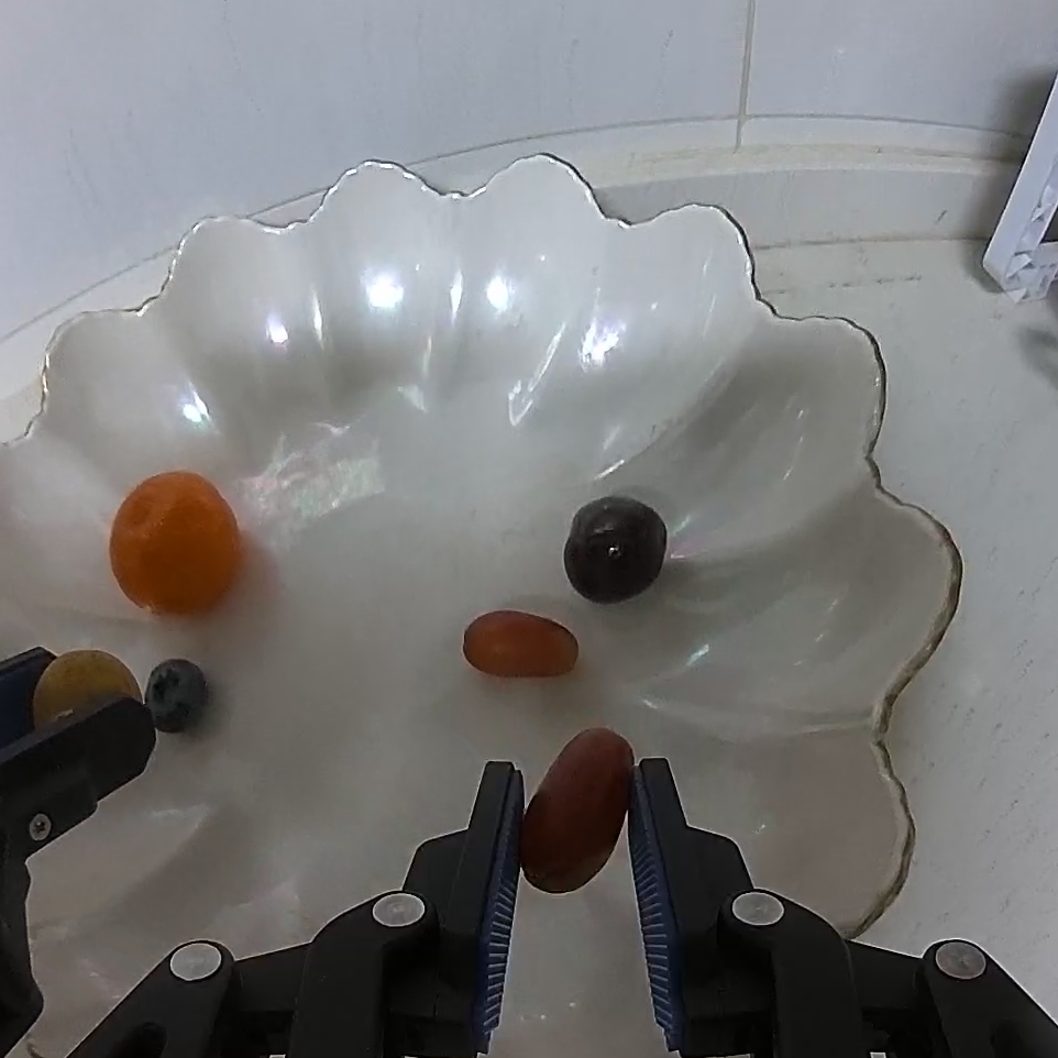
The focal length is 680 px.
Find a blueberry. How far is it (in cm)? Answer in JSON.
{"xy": [617, 540], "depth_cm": 17.8}
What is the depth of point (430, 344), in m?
0.223
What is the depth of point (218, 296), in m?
0.202
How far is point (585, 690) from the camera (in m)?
0.180
